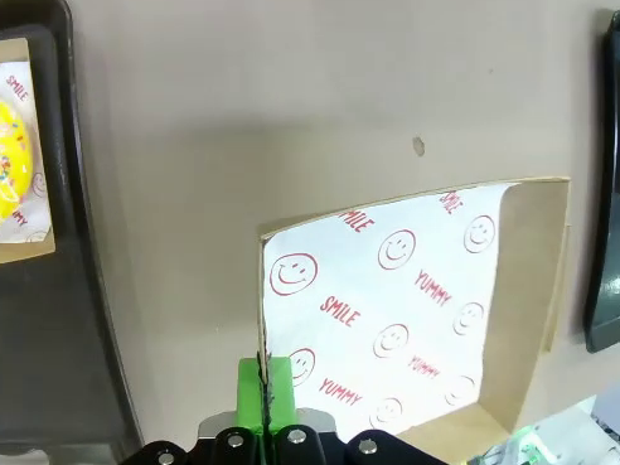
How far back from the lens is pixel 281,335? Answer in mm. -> 162mm
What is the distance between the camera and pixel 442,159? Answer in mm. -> 376mm
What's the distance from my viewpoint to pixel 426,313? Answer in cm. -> 19.8cm
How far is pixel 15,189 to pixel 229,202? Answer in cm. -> 15.5cm
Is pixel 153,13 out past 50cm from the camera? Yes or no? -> No
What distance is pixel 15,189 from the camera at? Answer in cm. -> 25.1cm
